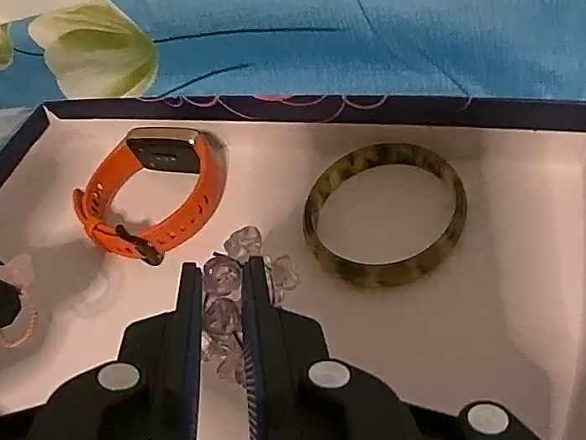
The width across the orange watch works out to 7 cm.
